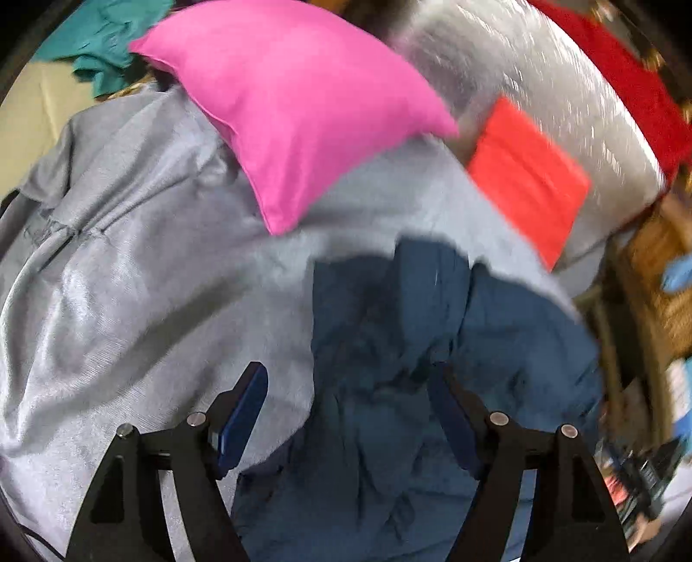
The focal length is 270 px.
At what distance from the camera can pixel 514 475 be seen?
44 mm

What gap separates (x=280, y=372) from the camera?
198 mm

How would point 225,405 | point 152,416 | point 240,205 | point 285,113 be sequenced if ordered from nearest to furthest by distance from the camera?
1. point 225,405
2. point 152,416
3. point 285,113
4. point 240,205

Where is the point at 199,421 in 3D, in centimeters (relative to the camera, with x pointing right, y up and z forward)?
(-4.5, -3.8, 6.6)

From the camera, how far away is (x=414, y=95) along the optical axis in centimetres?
25.9

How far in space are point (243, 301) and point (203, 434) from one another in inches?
6.25

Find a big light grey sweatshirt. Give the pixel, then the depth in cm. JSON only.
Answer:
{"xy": [130, 260], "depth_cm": 18.4}

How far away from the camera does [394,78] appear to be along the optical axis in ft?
0.754

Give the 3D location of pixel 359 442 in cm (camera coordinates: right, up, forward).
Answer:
(0.9, -9.3, 15.1)

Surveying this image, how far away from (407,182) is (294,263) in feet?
0.686

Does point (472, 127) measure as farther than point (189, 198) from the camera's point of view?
Yes

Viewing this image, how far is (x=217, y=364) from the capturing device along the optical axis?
17.9 centimetres

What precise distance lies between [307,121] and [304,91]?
0.098 feet

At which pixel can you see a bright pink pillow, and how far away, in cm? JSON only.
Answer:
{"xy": [294, 113], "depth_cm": 17.8}

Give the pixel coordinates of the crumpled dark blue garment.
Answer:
[389,346]

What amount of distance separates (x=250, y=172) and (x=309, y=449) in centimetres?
22.0

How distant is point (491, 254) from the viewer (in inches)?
16.21

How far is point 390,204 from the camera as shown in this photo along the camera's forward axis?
0.337 m

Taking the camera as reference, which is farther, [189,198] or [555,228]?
[555,228]

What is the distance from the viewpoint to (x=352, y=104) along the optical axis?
0.201 meters
